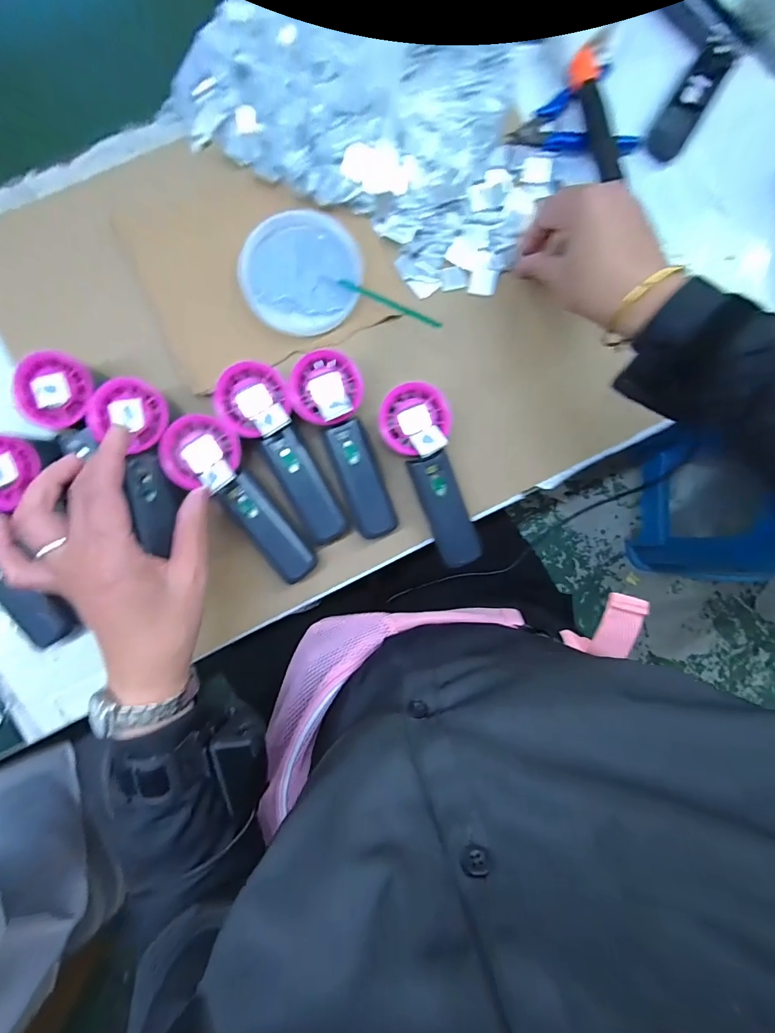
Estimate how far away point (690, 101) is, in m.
0.405
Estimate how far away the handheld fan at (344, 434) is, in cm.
36.0
